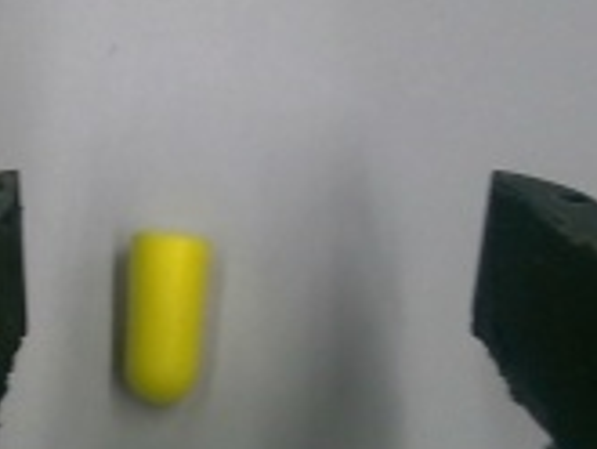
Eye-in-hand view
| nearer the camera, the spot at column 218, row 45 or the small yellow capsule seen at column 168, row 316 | small yellow capsule seen at column 168, row 316 |
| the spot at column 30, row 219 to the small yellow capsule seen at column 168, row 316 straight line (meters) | 0.03 |
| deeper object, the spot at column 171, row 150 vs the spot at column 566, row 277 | spot at column 171, row 150 |
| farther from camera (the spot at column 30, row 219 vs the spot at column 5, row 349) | spot at column 30, row 219 |
